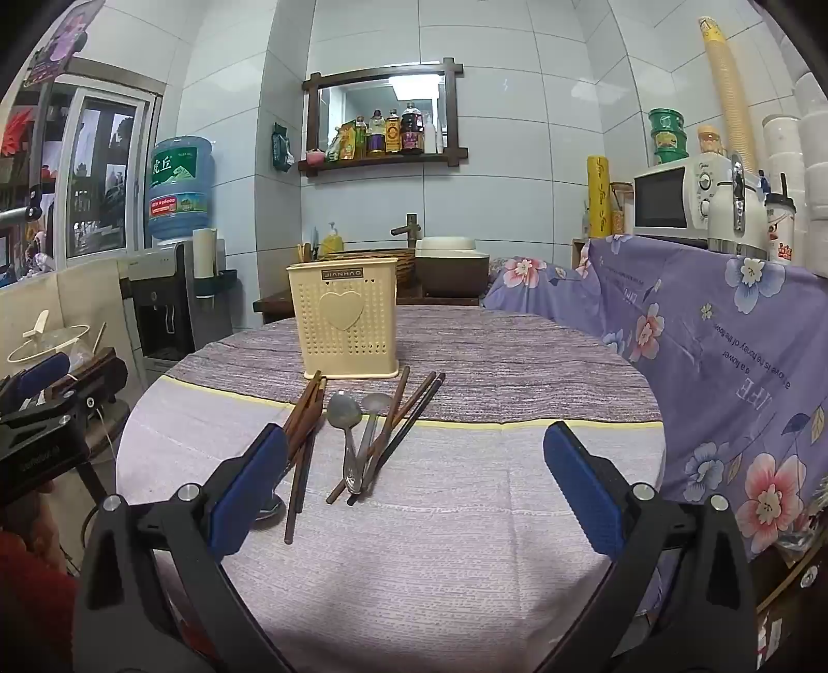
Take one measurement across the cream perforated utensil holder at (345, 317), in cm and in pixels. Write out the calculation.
True size ≈ 13.1 cm
Opposite edges: (296, 319), (395, 317)
Size in the image = √((395 − 296)² + (319 − 317)²) = 99 px
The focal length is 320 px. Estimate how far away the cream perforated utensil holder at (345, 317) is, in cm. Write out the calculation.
Depth = focal length × true size / size in the image = 320 × 13.1 / 99 = 42.3 cm
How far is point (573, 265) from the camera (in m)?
1.33
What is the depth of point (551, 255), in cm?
134.7
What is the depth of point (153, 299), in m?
0.85
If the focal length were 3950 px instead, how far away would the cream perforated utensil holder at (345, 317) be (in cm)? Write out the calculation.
Depth = focal length × true size / size in the image = 3950 × 13.1 / 99 = 522.7 cm
